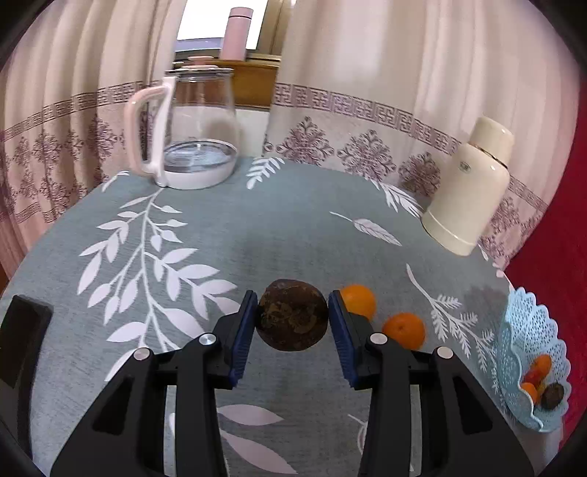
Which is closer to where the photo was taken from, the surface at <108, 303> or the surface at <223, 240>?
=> The surface at <108, 303>.
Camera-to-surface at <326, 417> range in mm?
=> 120 millimetres.
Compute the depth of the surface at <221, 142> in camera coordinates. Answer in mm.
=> 337 millimetres.
